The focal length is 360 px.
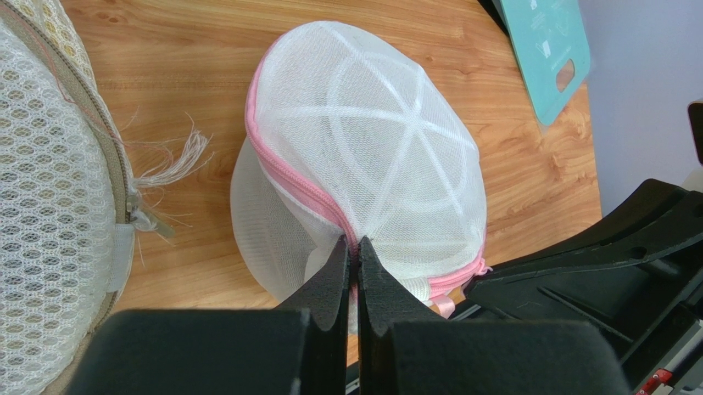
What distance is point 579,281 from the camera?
0.180 m

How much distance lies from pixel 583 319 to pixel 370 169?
0.446 feet

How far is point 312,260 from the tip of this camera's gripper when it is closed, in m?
0.025

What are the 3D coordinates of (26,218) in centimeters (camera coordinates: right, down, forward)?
(-10.0, 0.5, 10.7)

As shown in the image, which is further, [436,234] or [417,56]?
[417,56]

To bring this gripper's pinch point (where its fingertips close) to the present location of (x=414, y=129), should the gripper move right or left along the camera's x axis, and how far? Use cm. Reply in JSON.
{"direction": "right", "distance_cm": 2.9}

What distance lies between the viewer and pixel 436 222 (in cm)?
17.2

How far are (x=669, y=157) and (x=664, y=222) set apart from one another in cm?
57.7

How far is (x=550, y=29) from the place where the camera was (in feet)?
1.733

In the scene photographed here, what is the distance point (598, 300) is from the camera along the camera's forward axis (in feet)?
0.600

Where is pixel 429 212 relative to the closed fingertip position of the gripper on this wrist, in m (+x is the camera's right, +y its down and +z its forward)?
(0.036, -0.013, 0.021)

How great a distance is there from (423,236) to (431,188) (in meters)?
0.024

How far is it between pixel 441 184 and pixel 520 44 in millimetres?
400

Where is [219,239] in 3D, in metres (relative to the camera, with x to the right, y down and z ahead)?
(-0.091, 0.026, 0.237)

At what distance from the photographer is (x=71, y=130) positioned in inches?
4.32

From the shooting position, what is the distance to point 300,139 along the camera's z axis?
5.58 inches

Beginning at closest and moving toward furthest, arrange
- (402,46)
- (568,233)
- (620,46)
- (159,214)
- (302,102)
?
(302,102), (159,214), (402,46), (568,233), (620,46)

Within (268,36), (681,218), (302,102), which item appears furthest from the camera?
(268,36)

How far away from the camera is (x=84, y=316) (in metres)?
0.116

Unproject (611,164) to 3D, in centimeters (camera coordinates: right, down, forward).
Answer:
(46.9, -6.7, 64.9)

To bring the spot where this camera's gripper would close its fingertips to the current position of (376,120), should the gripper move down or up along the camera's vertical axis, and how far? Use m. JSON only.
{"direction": "up", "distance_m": 0.055}

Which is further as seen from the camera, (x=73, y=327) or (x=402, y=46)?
(x=402, y=46)

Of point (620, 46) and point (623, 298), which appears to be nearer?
point (623, 298)

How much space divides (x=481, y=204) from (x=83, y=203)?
17.9cm

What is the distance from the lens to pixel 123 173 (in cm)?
12.3

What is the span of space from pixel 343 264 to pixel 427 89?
11.7cm

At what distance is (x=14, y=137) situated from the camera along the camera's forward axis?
0.104 metres
